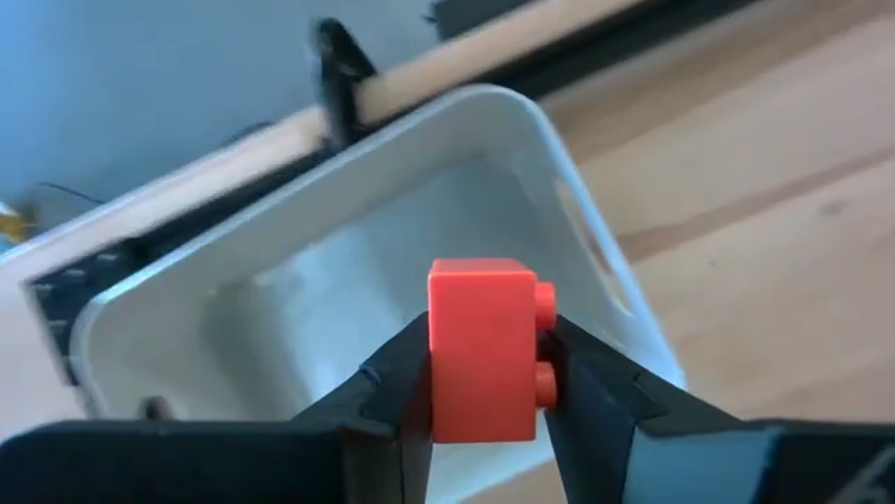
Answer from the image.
Distance from the claw tips to the white tray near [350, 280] is estimated at 15 centimetres.
Measured from the fingertips, the orange-red block is 3 centimetres away.
